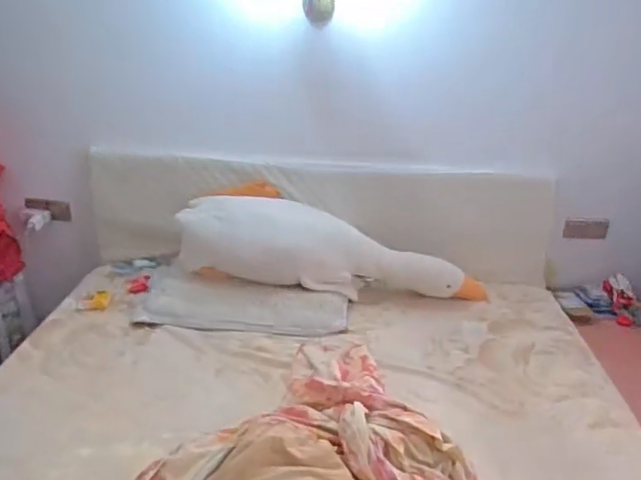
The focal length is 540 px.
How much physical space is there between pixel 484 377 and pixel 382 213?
894 mm

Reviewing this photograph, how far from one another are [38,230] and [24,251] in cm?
11.4

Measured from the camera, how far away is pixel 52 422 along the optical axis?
1.378 metres

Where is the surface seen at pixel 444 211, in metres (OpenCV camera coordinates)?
(0.539, -0.122, 2.306)

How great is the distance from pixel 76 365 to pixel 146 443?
330 mm

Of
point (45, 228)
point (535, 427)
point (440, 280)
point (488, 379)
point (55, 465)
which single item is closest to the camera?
point (55, 465)

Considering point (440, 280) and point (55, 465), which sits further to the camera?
point (440, 280)

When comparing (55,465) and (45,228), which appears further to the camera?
(45,228)

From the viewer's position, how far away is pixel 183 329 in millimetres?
1813

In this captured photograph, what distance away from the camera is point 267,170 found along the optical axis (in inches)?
85.54

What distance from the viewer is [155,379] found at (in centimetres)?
156.0

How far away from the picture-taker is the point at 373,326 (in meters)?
1.891

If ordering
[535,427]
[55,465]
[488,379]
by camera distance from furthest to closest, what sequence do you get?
[488,379] → [535,427] → [55,465]

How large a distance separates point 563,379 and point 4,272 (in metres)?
2.161

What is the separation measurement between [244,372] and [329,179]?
3.080 feet

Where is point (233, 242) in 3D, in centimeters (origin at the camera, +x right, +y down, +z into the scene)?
(-30.6, 1.0, 190.1)

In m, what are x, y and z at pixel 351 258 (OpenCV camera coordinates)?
(0.113, 0.067, 1.945)

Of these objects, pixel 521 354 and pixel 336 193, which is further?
pixel 336 193

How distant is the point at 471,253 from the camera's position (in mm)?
2304

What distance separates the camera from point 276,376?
161.1 centimetres

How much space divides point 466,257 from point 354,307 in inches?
25.77

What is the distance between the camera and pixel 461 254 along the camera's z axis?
2317 millimetres

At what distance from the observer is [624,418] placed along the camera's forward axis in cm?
144.7
